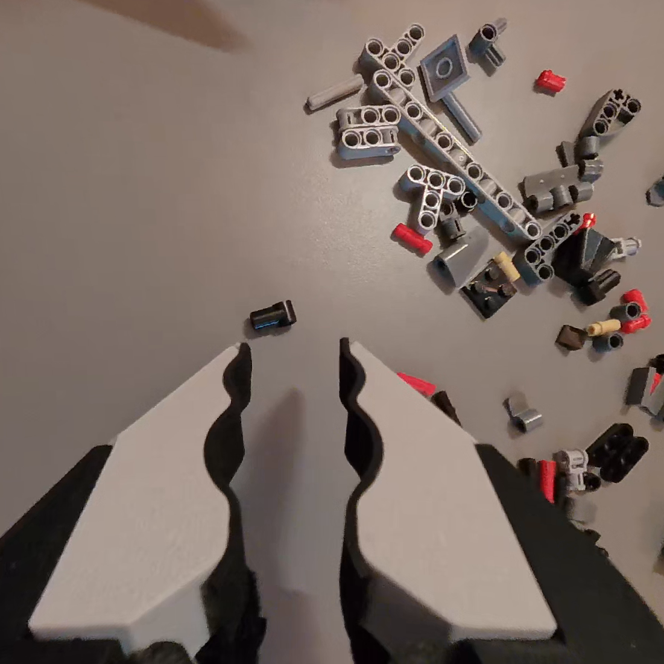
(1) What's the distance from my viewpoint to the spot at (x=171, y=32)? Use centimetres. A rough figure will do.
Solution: It's 19cm away.
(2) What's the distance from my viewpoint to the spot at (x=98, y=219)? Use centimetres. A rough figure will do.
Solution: It's 17cm away.
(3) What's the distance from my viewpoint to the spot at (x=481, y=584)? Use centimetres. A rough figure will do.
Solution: It's 7cm away.
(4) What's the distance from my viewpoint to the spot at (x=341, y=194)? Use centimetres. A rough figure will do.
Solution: It's 19cm away.
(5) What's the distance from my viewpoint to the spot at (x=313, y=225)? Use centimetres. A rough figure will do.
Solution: It's 19cm away.
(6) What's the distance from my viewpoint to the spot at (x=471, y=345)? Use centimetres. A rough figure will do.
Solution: It's 20cm away.
